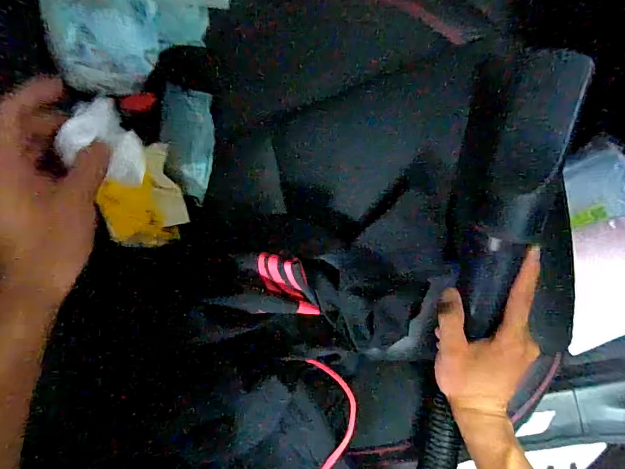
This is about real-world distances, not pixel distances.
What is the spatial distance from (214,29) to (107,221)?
24.6 cm

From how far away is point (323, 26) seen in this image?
46.4cm

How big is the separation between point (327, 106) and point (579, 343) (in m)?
0.591

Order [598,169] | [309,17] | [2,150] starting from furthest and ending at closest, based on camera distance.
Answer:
[598,169], [309,17], [2,150]

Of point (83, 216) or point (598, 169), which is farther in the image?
point (598, 169)

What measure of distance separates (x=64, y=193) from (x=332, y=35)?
0.323 m

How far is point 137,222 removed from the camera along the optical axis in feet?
1.550

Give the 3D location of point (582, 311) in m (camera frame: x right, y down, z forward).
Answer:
(0.461, 0.132, 0.705)

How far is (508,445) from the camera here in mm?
340

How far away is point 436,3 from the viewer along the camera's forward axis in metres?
0.421

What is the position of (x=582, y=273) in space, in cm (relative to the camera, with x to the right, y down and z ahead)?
(46.1, 6.6, 70.9)

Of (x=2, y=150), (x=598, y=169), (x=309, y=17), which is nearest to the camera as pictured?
(x=2, y=150)

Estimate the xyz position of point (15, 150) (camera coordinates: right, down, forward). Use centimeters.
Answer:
(-18.9, -5.3, 26.7)

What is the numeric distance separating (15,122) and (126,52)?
0.774 feet

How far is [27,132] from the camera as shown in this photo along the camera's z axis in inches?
10.79

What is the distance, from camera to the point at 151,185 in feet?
1.593

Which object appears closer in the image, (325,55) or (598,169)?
(325,55)

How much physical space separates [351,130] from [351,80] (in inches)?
2.15

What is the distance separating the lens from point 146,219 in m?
0.479

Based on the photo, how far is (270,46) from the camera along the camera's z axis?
0.482 metres

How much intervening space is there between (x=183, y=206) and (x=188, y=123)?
99 millimetres

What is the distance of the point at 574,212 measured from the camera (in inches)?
27.05

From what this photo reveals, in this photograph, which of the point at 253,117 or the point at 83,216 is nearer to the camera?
the point at 83,216
